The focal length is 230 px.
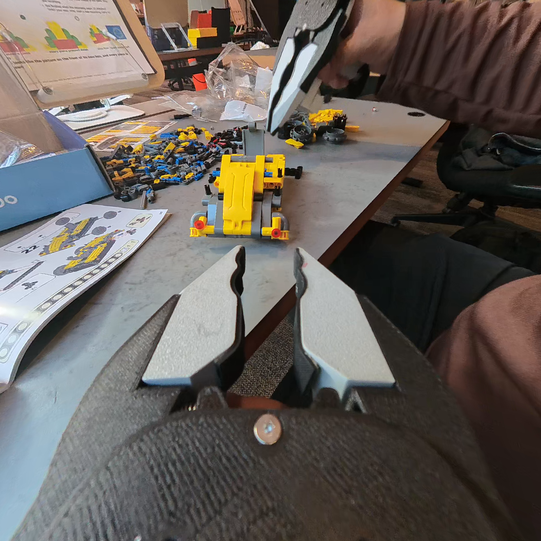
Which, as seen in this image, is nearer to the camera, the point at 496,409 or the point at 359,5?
the point at 496,409

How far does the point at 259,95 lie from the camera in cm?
53.0

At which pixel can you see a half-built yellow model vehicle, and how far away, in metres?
[243,196], 0.192 metres

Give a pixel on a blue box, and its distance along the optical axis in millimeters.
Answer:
[50,184], 241 millimeters

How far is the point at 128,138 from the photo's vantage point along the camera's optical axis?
0.442 meters

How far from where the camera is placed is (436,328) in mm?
260

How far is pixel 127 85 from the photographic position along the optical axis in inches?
18.79

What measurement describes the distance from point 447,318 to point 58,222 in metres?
0.448

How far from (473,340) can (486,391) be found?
0.038m

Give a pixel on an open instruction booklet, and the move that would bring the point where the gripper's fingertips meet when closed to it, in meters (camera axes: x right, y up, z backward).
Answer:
(58, 257), offset (-0.187, -0.004, -0.049)

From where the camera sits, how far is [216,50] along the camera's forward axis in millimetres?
1769

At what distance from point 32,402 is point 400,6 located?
18.94 inches

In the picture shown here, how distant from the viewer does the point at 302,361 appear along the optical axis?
72mm

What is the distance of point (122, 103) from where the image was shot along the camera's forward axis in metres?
0.646

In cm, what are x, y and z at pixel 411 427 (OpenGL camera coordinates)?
(3.3, -3.7, -5.4)

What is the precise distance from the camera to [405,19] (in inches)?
9.99

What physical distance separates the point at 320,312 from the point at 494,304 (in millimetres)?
182

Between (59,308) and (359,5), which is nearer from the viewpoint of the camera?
(59,308)

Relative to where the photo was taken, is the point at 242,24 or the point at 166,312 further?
the point at 242,24

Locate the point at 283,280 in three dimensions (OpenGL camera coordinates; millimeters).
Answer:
(11, -8, -182)
